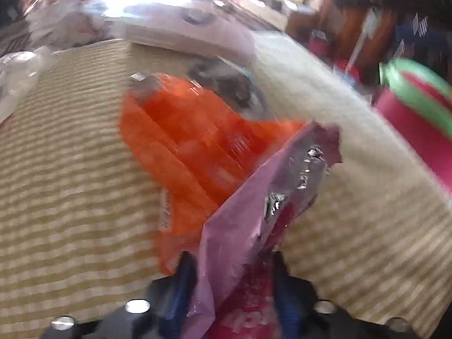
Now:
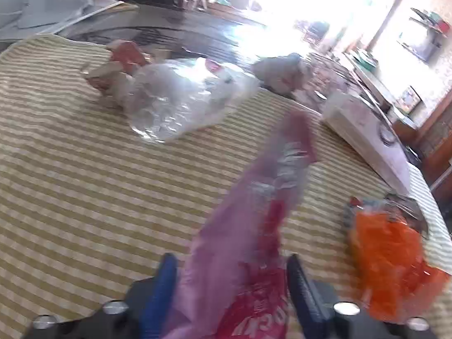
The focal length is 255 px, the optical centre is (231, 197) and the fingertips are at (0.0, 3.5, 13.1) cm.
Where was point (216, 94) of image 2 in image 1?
out of view
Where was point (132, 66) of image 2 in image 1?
out of view
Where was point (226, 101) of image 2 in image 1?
[1, 91]
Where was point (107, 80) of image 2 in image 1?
out of view
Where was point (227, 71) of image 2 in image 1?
out of view
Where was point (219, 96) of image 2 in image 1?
out of view
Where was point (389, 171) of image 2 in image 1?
[215, 48]
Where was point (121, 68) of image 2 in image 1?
out of view
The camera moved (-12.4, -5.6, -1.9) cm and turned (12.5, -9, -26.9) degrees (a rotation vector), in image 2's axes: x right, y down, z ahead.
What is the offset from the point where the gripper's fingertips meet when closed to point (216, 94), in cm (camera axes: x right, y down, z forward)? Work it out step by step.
Match in image 1: out of view, so can't triangulate
Depth by eye ≈ 20.5 cm
Right of the camera ≈ -1.3 cm
Down from the camera ≈ -8.8 cm
From the fingertips = (right, down, depth) − fingertips = (-1.3, -8.8, 20.5) − (0.0, 3.5, 13.1) = (-1.3, -12.3, 7.4) cm
Is that point where the fingertips would close? no
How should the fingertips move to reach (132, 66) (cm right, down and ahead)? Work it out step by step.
Match in image 1: out of view, so can't triangulate
Depth by eye ≈ 19.8 cm
Right of the camera ≈ -9.1 cm
Down from the camera ≈ -12.0 cm
From the fingertips = (right, down, depth) − fingertips = (-9.1, -12.0, 19.8) − (0.0, 3.5, 13.1) = (-9.1, -15.5, 6.7) cm
Is that point where the fingertips would close? no
